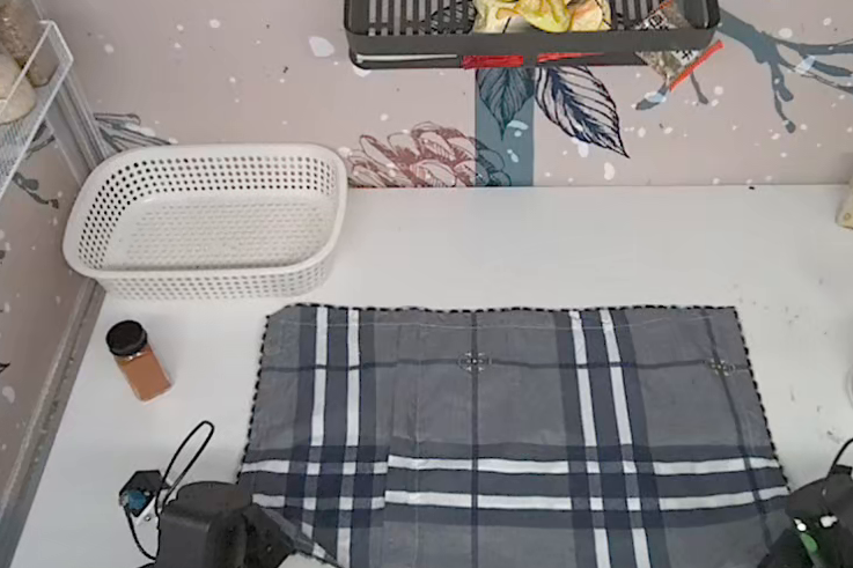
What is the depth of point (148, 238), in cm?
119.7
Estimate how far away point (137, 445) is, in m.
0.991
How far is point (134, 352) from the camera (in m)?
0.965
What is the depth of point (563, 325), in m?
1.092
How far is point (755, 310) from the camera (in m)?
1.110
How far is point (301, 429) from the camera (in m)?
0.993
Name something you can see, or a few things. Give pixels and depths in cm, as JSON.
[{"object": "white plastic basket", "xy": [152, 221], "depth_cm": 122.1}]
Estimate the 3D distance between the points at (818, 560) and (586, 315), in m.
0.501
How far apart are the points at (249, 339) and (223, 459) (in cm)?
17.8
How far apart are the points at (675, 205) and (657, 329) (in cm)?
22.1
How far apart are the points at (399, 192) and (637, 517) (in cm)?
59.7
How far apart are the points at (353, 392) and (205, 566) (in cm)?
43.0
